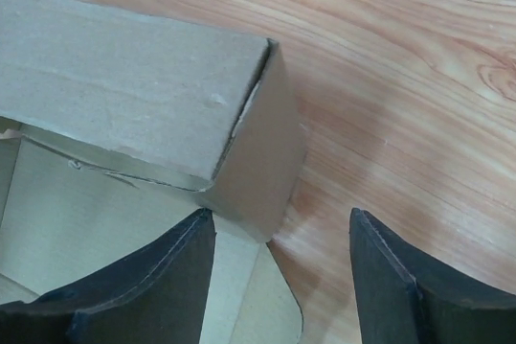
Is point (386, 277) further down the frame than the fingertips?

Yes.

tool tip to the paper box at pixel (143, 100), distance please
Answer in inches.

Around 2.3 inches, I'd say.

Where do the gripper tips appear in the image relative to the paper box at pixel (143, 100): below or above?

The gripper tips appear below the paper box at pixel (143, 100) in the image.

